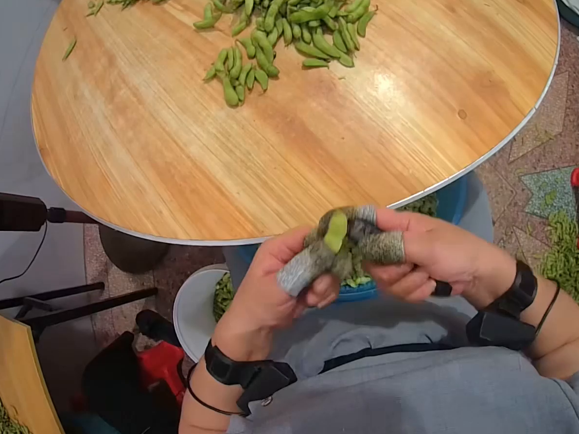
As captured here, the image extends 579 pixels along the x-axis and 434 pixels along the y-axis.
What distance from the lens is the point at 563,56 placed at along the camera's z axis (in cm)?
88.8

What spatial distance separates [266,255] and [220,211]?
107 mm

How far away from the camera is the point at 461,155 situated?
0.959ft

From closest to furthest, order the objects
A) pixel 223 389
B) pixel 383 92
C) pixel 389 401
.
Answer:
1. pixel 389 401
2. pixel 223 389
3. pixel 383 92

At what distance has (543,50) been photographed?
0.27 metres

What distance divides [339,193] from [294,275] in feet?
0.39

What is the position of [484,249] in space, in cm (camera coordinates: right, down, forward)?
(16.0, 2.7, 20.8)

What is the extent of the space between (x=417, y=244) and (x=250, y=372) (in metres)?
0.21

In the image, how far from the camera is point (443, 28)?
0.989 ft

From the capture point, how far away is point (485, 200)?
19.60 inches

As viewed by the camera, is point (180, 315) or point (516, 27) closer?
point (516, 27)

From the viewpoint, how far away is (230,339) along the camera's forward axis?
10.52 inches

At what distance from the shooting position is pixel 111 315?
1.24 m

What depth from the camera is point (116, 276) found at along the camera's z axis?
1.23 meters

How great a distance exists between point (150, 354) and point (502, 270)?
4.153 ft

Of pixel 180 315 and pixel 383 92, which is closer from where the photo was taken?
pixel 383 92

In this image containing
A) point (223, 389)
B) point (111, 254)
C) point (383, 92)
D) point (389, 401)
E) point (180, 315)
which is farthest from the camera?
point (111, 254)

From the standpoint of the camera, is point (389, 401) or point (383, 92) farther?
point (383, 92)

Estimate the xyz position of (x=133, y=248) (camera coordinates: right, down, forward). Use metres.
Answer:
(-0.689, 0.131, 1.177)

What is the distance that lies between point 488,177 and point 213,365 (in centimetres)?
114.4

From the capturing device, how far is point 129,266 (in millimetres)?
1215

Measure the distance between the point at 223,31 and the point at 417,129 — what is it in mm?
292

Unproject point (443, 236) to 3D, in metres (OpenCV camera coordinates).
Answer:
(0.115, 0.015, 0.203)
